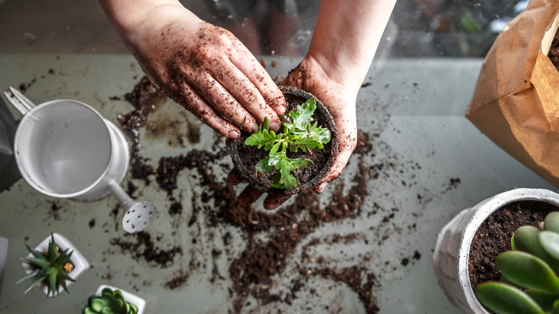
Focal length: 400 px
I need the actual distance from the biodegradable pot at pixel 315,173 to the small white square pot at pixel 74,259, not the on-screen one. Answer in a sentence.
The Euclidean distance from the biodegradable pot at pixel 315,173 to the small white square pot at pixel 74,259 measures 27 centimetres.
How much is the width of the biodegradable pot at pixel 315,173? Answer in a sentence.
From the image, the width of the biodegradable pot at pixel 315,173 is estimated at 8 centimetres.
depth from camera for the biodegradable pot at pixel 315,173
Answer in a sentence.
The biodegradable pot at pixel 315,173 sits 32 centimetres from the camera.
Can you estimate how wide the small white square pot at pixel 74,259 actually is? Answer in a sentence.
A grasp on the small white square pot at pixel 74,259 requires a jaw opening of about 6 centimetres.
Camera-to-small white square pot at pixel 74,259 range? Answer in a sentence.
From the lens, the small white square pot at pixel 74,259 is about 40 centimetres away.
